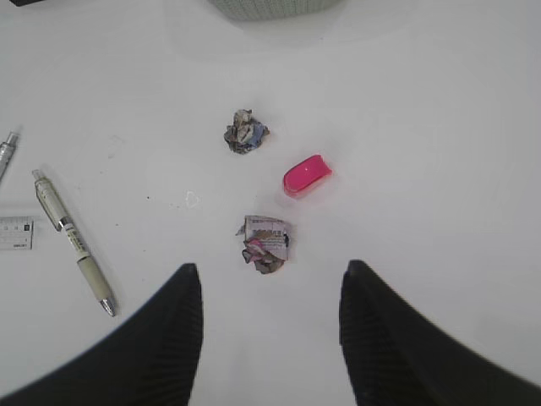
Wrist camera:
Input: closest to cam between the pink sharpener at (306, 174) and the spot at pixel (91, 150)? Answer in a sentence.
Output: The closer one is the pink sharpener at (306, 174).
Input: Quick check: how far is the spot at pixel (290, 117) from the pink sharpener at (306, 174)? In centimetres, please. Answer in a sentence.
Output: The distance is about 6.8 cm.
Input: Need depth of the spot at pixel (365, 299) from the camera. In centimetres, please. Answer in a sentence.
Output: It's 9.5 cm away.
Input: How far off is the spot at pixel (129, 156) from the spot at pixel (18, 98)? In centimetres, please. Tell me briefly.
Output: Roughly 12.8 cm.
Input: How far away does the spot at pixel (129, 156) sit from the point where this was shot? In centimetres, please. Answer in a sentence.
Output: It's about 37.2 cm away.
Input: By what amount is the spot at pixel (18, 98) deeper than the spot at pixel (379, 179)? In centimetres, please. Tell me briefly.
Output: 5.6 cm, approximately.
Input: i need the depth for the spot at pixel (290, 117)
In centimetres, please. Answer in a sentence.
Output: It's roughly 35.7 cm from the lens.
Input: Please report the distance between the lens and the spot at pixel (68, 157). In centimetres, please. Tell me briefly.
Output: 37.9 cm, roughly.
